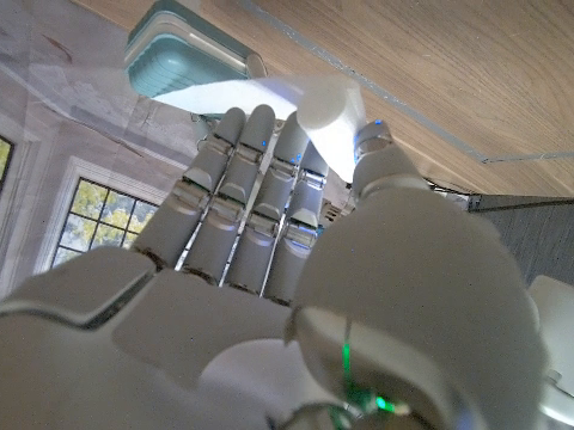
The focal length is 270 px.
Is the gap between the camera and the surface at (130, 167) smaller than 300 millimetres?
A: No
B: Yes

A

distance from the surface at (544, 217) to the surface at (130, 167)?
A: 2081 millimetres
B: 4478 millimetres
C: 9638 millimetres

A

Please tell me the depth of the surface at (545, 47) as seen from the camera.
A: 315 millimetres
B: 83 millimetres
C: 130 millimetres
D: 202 millimetres

A

Could you work out the distance between the surface at (163, 174) and the surface at (386, 74)?
A: 451 millimetres
B: 652 millimetres
C: 943 millimetres

A

